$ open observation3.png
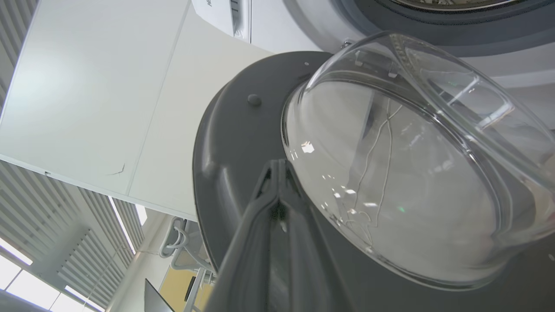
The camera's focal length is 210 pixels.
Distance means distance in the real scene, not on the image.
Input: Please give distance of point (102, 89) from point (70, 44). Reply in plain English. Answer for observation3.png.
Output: Close to 262 mm.
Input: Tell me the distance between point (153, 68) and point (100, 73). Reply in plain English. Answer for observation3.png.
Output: It comes to 225 mm.
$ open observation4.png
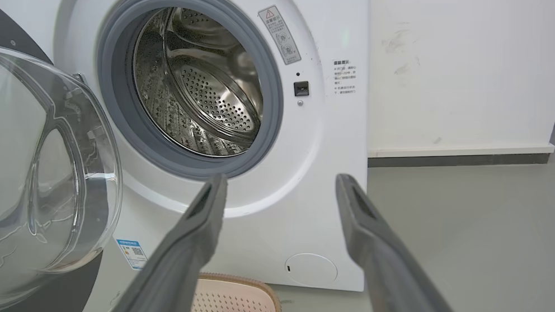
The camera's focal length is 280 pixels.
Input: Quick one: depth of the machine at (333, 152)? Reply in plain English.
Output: Looks like 449 mm.
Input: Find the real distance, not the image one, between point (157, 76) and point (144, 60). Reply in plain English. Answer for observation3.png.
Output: Best guess: 92 mm.
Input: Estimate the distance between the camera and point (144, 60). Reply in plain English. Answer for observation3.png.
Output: About 895 mm from the camera.
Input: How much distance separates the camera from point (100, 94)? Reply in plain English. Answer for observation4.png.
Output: 516 mm from the camera.
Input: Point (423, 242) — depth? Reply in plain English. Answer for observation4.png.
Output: Around 735 mm.
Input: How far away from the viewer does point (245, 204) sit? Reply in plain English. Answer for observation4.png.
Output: Point (245, 204) sits about 558 mm away.
